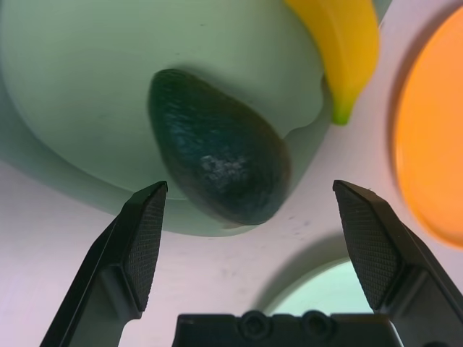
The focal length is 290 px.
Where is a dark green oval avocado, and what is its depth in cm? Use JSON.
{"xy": [224, 155], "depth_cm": 13.5}
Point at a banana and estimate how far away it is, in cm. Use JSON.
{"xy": [343, 25], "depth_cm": 16.5}
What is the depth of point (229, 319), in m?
0.062
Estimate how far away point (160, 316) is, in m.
0.198
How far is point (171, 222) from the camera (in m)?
0.186
